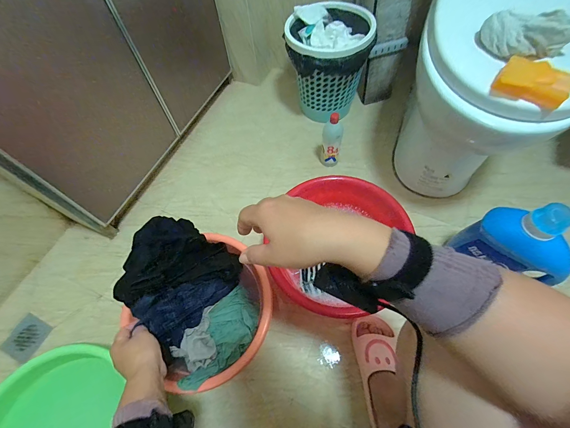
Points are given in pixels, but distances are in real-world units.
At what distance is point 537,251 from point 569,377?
0.444 m

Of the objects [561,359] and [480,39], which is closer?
[561,359]

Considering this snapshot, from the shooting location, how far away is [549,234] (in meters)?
0.505

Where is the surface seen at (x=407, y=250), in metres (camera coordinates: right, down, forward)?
(0.103, 0.030, 0.229)

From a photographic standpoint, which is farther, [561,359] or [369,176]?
[369,176]

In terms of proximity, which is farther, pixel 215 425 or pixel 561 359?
pixel 215 425

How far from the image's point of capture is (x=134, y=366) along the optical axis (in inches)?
16.14

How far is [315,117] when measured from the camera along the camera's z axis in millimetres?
989

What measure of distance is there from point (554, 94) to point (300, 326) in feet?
2.181

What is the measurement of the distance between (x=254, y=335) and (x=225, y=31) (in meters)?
0.980

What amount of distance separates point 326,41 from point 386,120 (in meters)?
0.338

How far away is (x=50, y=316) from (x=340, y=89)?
106.0 centimetres

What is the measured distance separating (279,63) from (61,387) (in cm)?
117.0

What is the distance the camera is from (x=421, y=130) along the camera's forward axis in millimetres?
696

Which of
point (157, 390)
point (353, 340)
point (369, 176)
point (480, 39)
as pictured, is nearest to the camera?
point (157, 390)

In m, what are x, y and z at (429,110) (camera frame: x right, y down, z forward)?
(0.314, -0.225, 0.592)

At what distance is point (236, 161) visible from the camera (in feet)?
3.115

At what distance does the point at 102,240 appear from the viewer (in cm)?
83.9

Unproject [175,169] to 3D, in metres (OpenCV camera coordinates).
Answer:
(-0.374, -0.153, 0.934)

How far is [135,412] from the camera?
34.1cm

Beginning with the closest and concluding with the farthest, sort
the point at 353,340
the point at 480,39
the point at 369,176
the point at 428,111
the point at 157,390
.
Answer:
the point at 157,390
the point at 480,39
the point at 428,111
the point at 353,340
the point at 369,176

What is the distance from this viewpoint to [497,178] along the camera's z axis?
0.816m

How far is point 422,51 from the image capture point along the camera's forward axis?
0.573 metres
